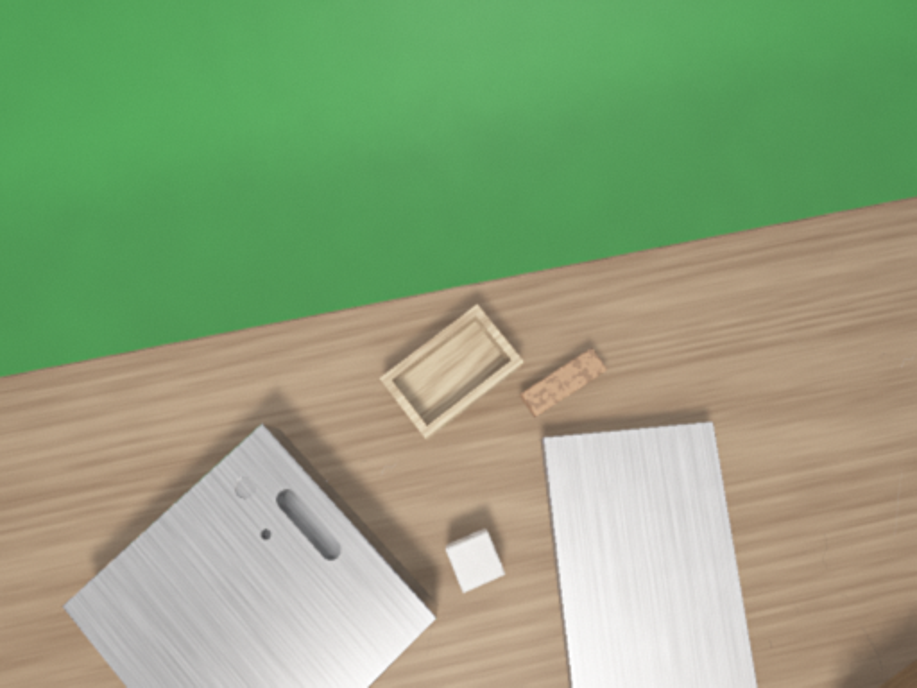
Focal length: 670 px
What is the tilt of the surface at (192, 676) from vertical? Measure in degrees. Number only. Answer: 90
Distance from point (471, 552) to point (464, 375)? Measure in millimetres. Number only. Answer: 103
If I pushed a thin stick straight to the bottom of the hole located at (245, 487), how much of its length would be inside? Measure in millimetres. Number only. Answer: 4
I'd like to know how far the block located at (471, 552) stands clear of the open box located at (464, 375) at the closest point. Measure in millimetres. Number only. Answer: 60
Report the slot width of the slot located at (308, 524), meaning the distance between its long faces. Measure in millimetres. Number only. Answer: 11
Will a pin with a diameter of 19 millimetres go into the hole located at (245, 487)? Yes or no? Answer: no
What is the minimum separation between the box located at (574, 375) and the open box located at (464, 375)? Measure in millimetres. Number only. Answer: 13
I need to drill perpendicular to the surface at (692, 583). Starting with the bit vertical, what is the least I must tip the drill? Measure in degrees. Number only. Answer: 0
